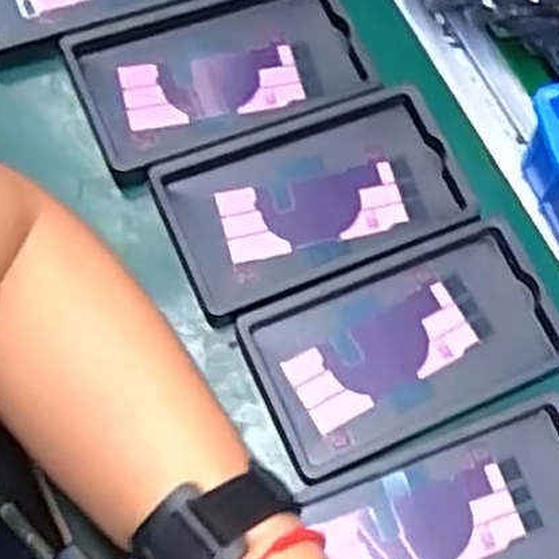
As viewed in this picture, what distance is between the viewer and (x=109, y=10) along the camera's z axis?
1.744 ft

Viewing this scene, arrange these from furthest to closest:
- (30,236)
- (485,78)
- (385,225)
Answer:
(485,78) > (385,225) > (30,236)

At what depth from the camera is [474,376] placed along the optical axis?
1.495 ft

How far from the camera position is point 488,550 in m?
0.424

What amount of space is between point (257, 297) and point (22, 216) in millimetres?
129

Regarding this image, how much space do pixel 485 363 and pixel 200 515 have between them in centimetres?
19.7

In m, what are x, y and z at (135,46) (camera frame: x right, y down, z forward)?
(-0.079, -0.130, 0.529)

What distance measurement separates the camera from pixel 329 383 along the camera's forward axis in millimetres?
456

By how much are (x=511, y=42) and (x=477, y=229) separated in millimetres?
123

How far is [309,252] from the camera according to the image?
1.569ft

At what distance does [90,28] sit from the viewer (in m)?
0.521

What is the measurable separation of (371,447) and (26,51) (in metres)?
0.289

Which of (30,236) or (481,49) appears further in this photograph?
(481,49)

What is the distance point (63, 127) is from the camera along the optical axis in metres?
0.631

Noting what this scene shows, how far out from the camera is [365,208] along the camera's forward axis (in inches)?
19.47

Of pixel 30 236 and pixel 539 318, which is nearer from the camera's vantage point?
pixel 30 236

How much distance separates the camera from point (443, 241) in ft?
1.561

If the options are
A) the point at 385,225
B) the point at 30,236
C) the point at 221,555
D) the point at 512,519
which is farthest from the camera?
the point at 385,225

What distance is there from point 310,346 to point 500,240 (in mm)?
119

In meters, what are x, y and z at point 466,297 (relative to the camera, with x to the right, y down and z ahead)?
(0.102, 0.010, 0.473)

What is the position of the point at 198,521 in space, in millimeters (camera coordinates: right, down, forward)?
(-29, 89, 324)

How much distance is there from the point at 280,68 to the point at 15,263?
21.9cm
